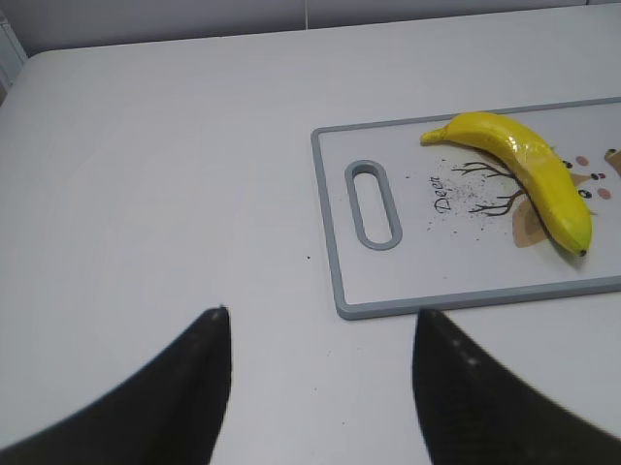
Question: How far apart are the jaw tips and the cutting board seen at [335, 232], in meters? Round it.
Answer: 0.31 m

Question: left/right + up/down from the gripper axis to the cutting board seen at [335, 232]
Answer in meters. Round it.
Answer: Right: 0.02 m; down: 0.09 m

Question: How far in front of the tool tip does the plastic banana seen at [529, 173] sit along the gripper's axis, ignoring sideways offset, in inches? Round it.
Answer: 13 in

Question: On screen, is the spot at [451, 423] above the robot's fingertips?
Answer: No

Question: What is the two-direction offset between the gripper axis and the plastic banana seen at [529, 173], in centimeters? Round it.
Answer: Right: 19 cm; down: 4 cm

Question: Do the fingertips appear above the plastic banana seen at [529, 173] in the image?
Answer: No

